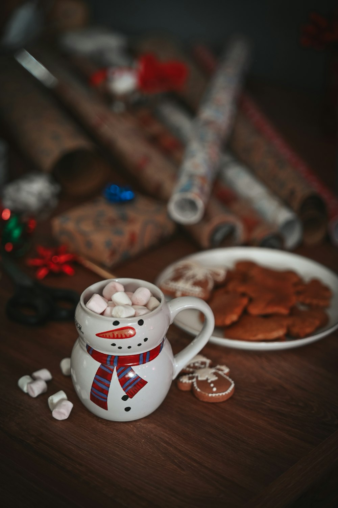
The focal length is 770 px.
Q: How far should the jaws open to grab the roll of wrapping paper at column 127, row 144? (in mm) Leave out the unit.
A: 51
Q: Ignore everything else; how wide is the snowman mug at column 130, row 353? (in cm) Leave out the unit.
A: 12.8
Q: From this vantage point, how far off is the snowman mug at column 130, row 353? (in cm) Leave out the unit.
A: 65.7
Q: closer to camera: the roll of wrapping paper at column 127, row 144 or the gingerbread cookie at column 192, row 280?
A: gingerbread cookie
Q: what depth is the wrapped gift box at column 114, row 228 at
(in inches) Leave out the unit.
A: 37.1
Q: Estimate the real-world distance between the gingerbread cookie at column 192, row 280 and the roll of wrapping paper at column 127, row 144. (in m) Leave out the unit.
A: 0.355
